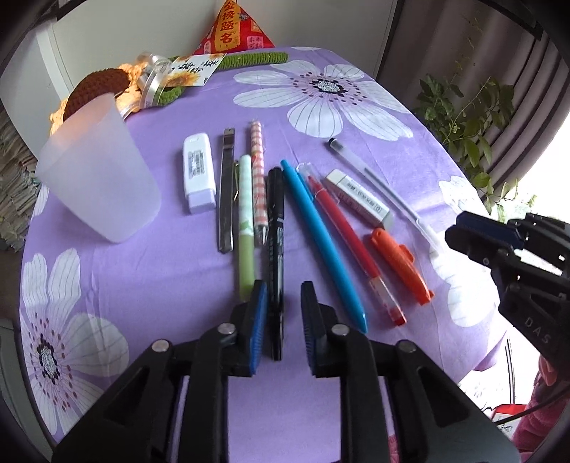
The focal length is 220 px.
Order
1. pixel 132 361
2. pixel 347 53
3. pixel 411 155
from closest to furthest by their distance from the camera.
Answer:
pixel 132 361, pixel 411 155, pixel 347 53

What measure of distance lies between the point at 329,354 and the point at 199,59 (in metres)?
0.391

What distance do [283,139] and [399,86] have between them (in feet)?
2.563

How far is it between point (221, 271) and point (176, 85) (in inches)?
9.88

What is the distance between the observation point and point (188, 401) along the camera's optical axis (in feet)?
0.134

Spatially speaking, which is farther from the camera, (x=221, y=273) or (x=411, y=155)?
(x=411, y=155)

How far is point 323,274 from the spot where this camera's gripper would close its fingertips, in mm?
28

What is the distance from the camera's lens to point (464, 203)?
177 millimetres

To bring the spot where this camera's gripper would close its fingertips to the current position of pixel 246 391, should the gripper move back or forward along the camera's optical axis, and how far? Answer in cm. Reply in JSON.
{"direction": "back", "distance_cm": 2.6}

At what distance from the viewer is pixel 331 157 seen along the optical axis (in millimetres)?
189

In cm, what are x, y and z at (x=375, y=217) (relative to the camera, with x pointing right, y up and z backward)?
(6.6, 1.1, -15.2)

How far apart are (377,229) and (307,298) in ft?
0.260

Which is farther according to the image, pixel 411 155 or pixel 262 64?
pixel 262 64

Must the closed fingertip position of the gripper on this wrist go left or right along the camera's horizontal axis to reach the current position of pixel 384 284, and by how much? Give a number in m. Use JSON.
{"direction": "right", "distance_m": 0.067}

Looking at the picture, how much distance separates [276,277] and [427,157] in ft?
0.710

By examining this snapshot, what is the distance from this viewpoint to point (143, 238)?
0.472 ft

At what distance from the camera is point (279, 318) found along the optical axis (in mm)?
122

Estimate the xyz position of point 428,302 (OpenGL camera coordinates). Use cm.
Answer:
(10.1, -4.9, -12.6)

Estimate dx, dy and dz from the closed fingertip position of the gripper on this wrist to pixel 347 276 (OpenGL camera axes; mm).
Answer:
(39, 7, -3)

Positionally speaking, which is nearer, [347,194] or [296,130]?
[347,194]

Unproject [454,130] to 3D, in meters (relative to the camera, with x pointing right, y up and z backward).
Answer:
(0.408, 0.248, -0.368)

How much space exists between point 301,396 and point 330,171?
0.564 feet

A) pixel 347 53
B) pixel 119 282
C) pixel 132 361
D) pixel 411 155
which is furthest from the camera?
pixel 347 53

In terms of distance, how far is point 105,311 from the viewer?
115mm

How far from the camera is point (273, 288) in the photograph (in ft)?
0.425

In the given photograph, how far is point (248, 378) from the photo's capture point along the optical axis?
0.109 meters

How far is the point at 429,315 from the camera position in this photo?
128 millimetres
